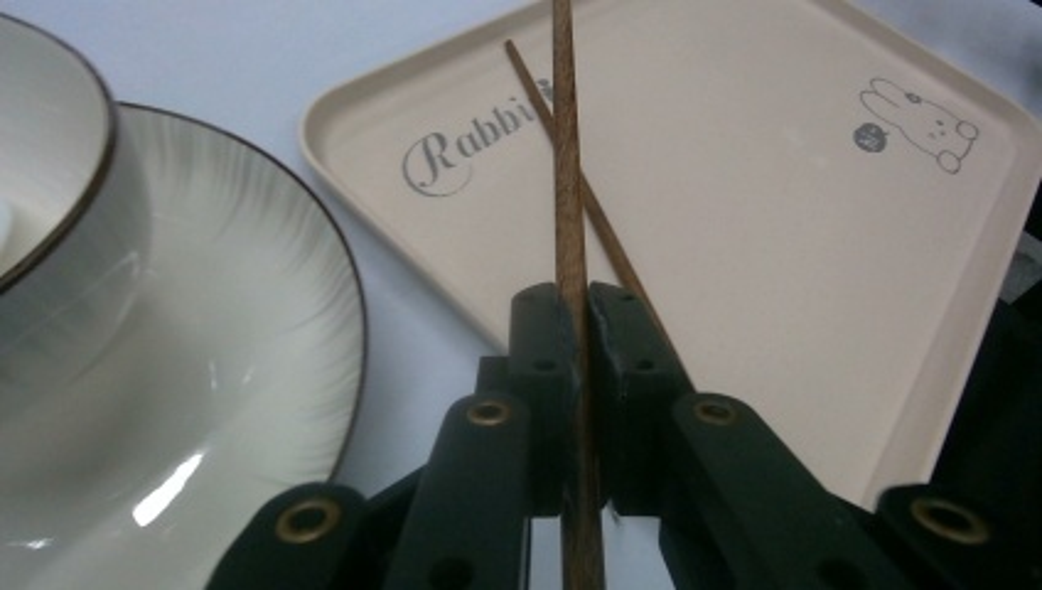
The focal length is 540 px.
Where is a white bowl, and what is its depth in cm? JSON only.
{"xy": [67, 281], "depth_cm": 10.5}
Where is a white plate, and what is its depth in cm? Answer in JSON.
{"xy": [200, 421], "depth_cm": 15.2}
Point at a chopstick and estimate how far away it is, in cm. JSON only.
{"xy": [581, 510], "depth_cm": 8.2}
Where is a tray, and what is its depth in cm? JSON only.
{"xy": [812, 165], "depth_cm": 28.1}
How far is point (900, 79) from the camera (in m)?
0.35
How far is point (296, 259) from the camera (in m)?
0.17
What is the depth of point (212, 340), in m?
0.16
